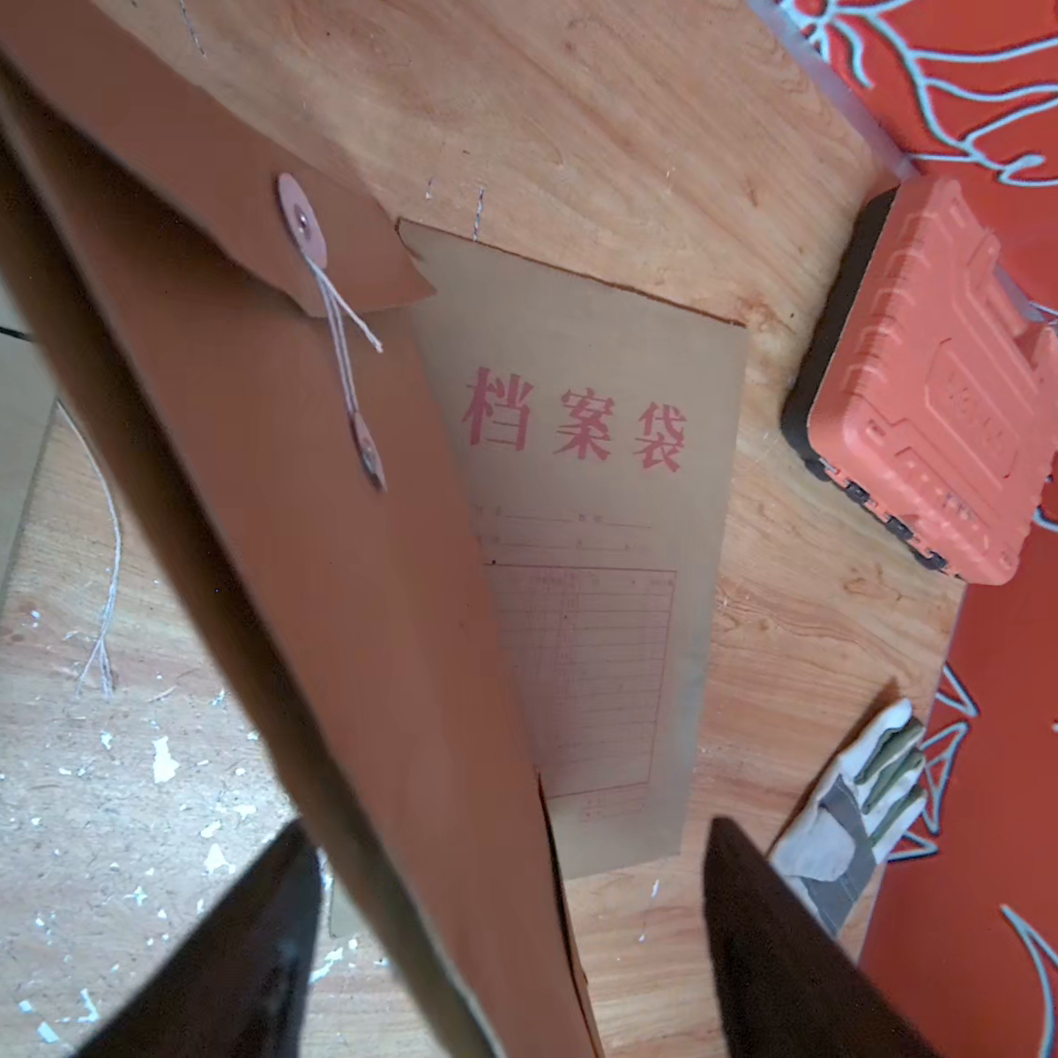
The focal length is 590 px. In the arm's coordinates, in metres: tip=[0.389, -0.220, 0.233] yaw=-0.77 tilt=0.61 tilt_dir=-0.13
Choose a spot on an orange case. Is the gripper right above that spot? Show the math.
Orange case: at (929, 406)
Spot straight below the gripper: (287, 580)
Gap right in the image ~ 0.408 m
Gap up in the image ~ 0.079 m
Image right, in the arm's axes = (cos(yaw), sin(yaw)) = (cos(-0.77), sin(-0.77)) = (0.718, -0.696)
Image up, in the arm's axes = (-sin(yaw), cos(yaw)) = (0.696, 0.718)
Move = gap right * image right + gap up * image up = 0.408 * (0.718, -0.696) + 0.079 * (0.696, 0.718) = (0.348, -0.227) m
Target = tip + move = (0.389, -0.220) + (0.348, -0.227) = (0.737, -0.447) m
Length of the move = sqrt(0.348**2 + (-0.227)**2) = 0.415 m
Lined up (within 0.02 m)? 0.415 >= 0.02, so no
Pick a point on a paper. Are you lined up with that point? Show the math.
Paper: at (588, 383)
Spot straight below the gripper: (287, 580)
Gap right in the image ~ 0.167 m
Gap up in the image ~ 0.089 m
Image right, in the arm's axes = (cos(yaw), sin(yaw)) = (cos(-0.77), sin(-0.77)) = (0.718, -0.696)
Image up, in the arm's axes = (-sin(yaw), cos(yaw)) = (0.696, 0.718)
Move = gap right * image right + gap up * image up = 0.167 * (0.718, -0.696) + 0.089 * (0.696, 0.718) = (0.182, -0.052) m
Target = tip + move = (0.389, -0.220) + (0.182, -0.052) = (0.571, -0.272) m
Length of the move = sqrt(0.182**2 + (-0.052)**2) = 0.189 m
Lined up (within 0.02 m)? 0.189 >= 0.02, so no
